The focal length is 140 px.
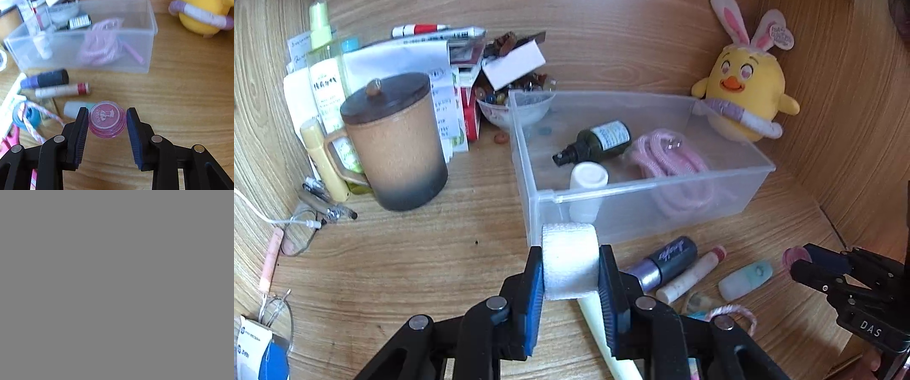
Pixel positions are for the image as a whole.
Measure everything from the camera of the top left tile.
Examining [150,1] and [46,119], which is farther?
[150,1]

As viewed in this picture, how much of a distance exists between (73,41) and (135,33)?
0.086 m

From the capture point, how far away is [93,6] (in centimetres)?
27.0

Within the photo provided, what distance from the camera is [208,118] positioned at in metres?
0.157

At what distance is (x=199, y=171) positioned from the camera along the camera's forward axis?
2.13 inches

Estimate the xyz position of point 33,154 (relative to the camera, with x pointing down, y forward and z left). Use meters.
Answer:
(0.036, 0.067, 0.047)

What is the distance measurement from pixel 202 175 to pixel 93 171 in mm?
111

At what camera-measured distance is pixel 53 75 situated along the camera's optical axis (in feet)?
0.625

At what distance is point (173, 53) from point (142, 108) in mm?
132

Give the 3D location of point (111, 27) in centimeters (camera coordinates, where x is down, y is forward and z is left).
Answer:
(-12.4, 24.6, 1.0)

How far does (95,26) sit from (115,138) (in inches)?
8.47

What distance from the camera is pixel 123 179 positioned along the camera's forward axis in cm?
12.6

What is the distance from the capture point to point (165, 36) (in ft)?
0.917

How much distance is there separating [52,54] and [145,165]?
20.8 centimetres

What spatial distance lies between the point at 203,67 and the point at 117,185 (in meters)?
0.218

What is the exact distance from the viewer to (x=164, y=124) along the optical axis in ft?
0.529

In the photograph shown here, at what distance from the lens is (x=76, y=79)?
0.218m

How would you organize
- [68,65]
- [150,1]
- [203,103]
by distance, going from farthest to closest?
1. [150,1]
2. [68,65]
3. [203,103]

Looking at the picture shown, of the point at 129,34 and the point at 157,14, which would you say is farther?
the point at 157,14

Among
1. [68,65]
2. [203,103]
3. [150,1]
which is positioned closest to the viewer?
[203,103]

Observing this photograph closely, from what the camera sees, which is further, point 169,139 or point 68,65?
point 68,65

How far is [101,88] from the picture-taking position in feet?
0.666

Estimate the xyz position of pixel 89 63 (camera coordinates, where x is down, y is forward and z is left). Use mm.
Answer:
(-49, 213, 41)
